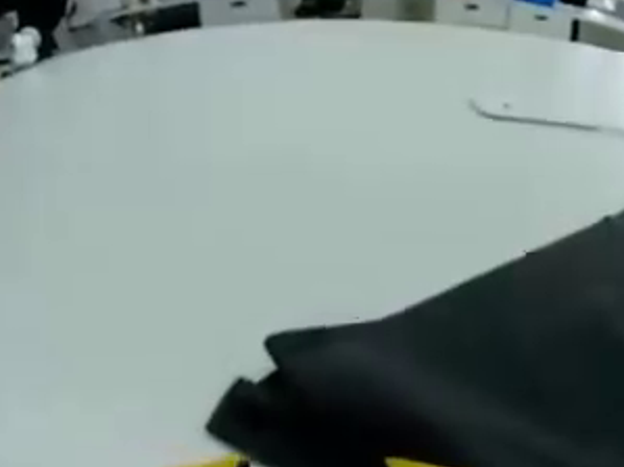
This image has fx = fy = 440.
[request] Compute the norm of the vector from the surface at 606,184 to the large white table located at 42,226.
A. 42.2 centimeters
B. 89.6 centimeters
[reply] A
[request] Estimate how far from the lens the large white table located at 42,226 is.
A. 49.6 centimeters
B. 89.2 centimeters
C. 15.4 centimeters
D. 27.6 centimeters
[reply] D
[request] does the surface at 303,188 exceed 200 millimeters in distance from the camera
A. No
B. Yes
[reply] B
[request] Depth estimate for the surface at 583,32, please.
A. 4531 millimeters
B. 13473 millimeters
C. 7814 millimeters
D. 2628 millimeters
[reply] D
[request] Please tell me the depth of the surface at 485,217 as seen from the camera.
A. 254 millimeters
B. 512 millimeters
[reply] A
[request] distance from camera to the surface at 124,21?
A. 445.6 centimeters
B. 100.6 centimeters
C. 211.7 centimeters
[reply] C
